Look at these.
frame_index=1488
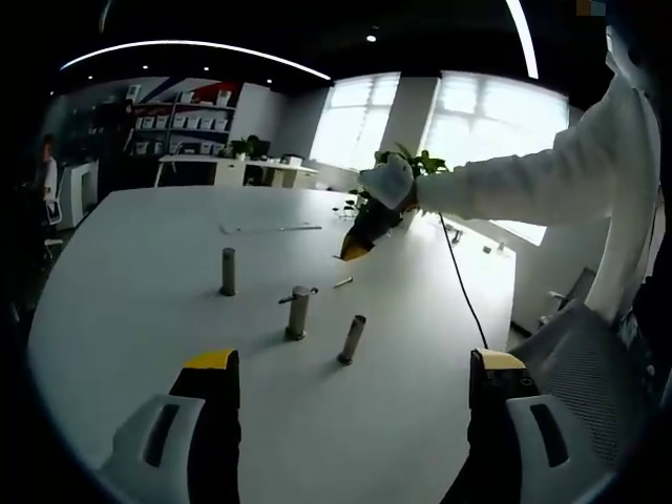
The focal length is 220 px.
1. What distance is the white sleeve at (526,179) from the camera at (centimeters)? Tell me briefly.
I'd estimate 22.3 centimeters.
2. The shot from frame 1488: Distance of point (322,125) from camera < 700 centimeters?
yep
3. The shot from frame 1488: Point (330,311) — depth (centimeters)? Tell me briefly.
About 31.6 centimeters from the camera.
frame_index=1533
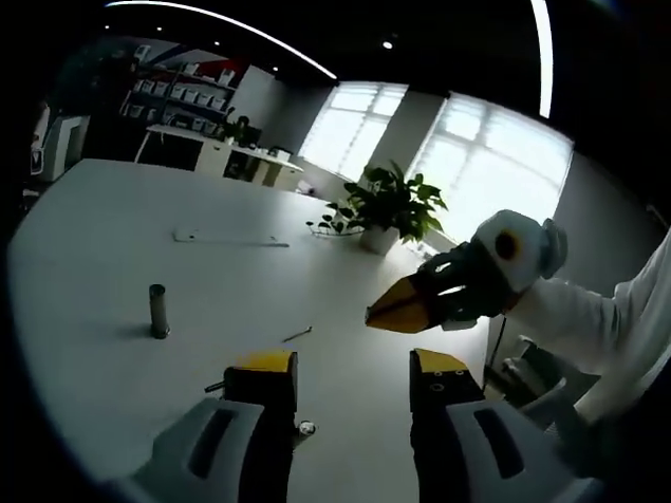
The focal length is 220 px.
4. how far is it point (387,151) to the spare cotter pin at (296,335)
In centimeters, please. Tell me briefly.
About 293.2 centimeters.
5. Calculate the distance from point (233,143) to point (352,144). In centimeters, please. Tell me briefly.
Around 187.6 centimeters.
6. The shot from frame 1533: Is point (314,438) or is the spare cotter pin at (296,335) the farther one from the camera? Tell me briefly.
The spare cotter pin at (296,335).
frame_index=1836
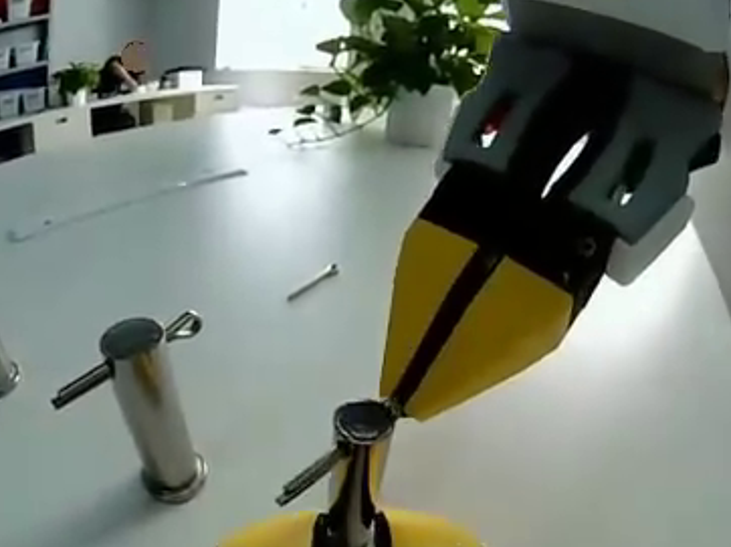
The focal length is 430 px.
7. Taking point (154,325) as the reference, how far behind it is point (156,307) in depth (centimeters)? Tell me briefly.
About 12.2 centimeters further away.
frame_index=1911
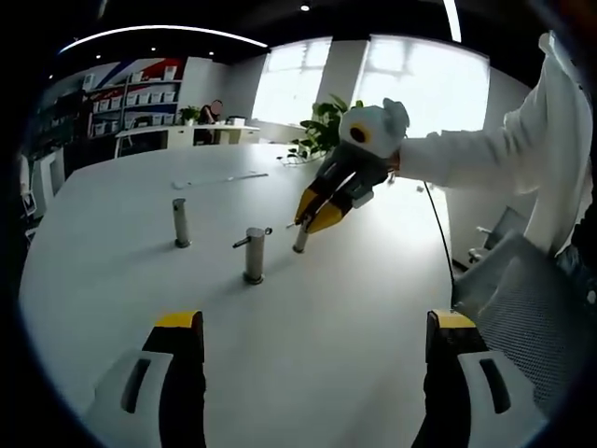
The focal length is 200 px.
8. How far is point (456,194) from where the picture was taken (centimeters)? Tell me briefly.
Somewhere near 185.0 centimeters.
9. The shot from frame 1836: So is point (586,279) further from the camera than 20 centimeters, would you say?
nope
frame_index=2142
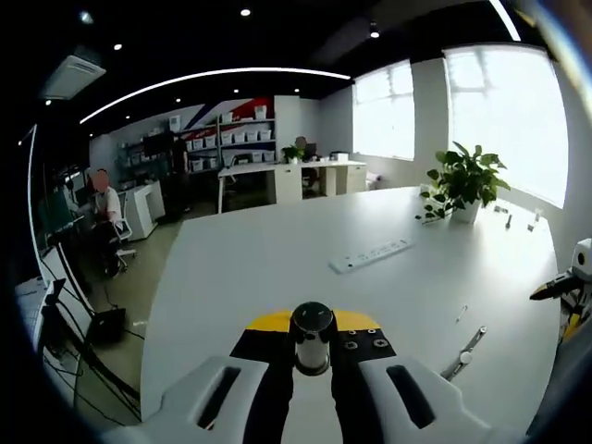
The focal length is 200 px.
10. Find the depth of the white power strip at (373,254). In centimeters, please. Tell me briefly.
It's roughly 51.4 centimeters from the lens.
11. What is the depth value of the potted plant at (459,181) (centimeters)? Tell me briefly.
Close to 63.1 centimeters.
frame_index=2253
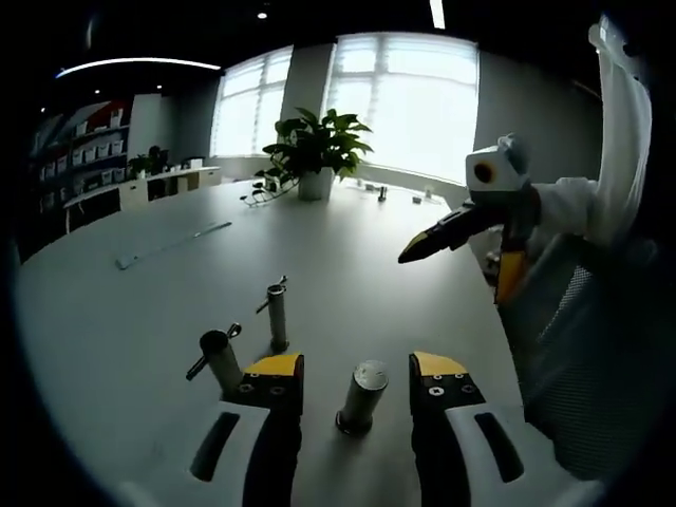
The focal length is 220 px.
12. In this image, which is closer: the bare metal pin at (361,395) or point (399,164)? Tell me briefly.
That would be the bare metal pin at (361,395).
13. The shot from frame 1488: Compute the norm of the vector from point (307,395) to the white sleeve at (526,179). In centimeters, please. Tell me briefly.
That's roughly 37.6 centimeters.
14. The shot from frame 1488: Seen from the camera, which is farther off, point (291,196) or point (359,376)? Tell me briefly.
Point (291,196) is more distant.
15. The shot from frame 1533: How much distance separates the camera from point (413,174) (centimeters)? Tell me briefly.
Roughly 258.2 centimeters.
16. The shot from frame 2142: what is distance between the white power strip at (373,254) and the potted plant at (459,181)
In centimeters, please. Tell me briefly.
They're about 54.0 centimeters apart.
